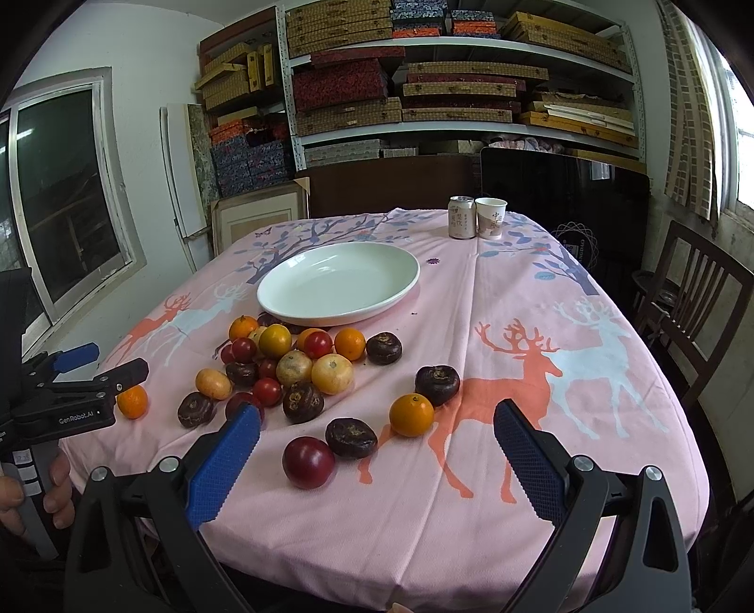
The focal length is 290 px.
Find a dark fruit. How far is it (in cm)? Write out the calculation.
Pixel: (350, 437)
Edges: (325, 438), (377, 438)
Span in the image = 377 − 325 = 52 px
True span ≈ 4.1 cm
Depth = focal length × true span / span in the image = 290 × 4.1 / 52 = 22.9 cm
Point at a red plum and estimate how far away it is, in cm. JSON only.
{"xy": [309, 461], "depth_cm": 18.8}
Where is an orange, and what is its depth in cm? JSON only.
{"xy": [411, 414], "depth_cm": 22.4}
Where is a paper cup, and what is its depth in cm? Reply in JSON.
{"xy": [490, 218], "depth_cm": 56.9}
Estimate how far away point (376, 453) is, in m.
0.222
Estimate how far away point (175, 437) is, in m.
0.238
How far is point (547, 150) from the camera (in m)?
1.121
